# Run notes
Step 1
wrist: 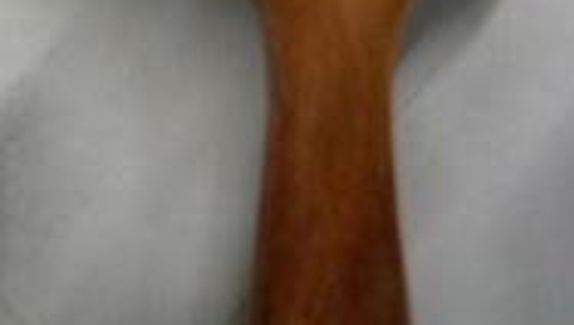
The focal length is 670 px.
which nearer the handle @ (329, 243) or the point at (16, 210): the handle @ (329, 243)
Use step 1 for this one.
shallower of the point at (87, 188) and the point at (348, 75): the point at (348, 75)
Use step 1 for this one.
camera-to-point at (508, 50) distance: 122 mm
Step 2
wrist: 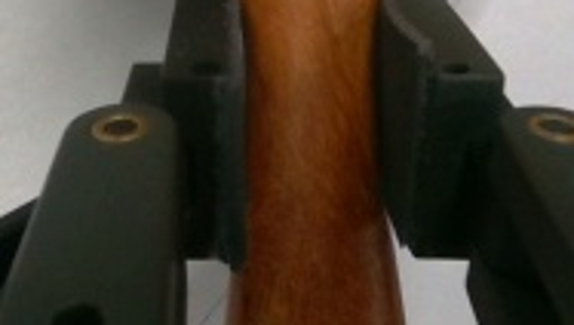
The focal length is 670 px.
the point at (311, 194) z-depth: 84 mm
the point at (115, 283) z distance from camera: 53 mm
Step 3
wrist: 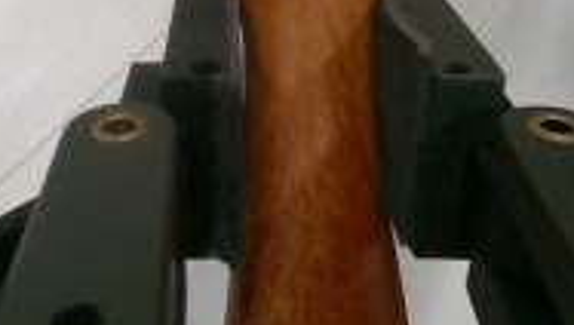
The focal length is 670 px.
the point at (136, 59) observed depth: 228 mm
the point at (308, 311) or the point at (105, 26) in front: the point at (308, 311)
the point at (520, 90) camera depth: 252 mm
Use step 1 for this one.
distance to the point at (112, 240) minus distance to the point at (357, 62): 33 mm
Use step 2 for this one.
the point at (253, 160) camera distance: 87 mm
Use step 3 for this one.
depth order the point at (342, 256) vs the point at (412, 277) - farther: the point at (412, 277)
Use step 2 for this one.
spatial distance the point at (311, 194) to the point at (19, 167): 70 mm
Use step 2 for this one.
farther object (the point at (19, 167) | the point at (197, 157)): the point at (19, 167)
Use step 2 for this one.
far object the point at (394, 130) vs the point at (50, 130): the point at (50, 130)
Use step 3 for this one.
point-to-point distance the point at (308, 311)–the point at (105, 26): 180 mm
